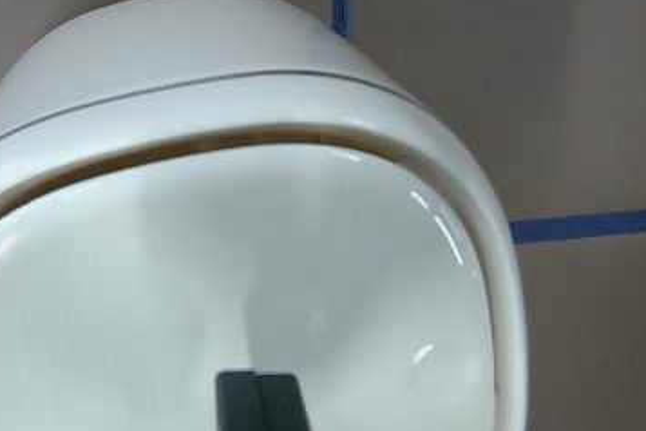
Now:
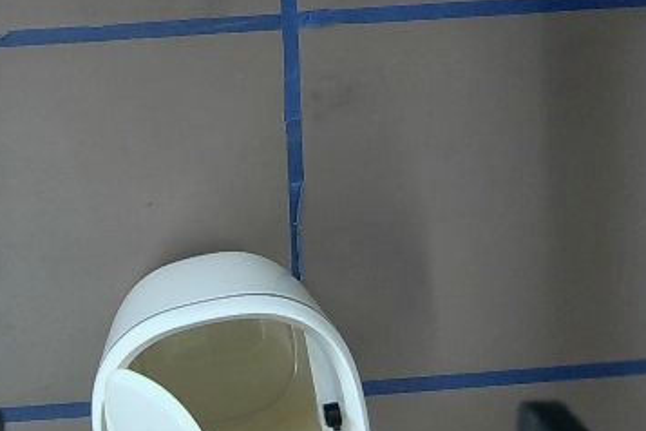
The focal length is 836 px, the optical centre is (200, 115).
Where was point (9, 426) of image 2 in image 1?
out of view
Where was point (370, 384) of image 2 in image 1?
hidden
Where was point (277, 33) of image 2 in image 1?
out of view
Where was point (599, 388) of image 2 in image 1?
out of view
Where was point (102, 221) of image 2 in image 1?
out of view
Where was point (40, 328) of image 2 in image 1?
out of view
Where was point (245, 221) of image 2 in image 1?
out of view
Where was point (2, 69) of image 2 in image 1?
out of view
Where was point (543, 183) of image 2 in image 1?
out of view
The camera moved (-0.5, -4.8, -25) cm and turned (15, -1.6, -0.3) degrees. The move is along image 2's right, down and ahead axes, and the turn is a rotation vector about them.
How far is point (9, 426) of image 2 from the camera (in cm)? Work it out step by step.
Same point in image 1: out of view, so can't triangulate
Estimated depth ~ 53.3 cm
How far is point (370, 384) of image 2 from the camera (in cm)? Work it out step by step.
Same point in image 1: hidden, so can't triangulate
Estimated depth ~ 54.2 cm
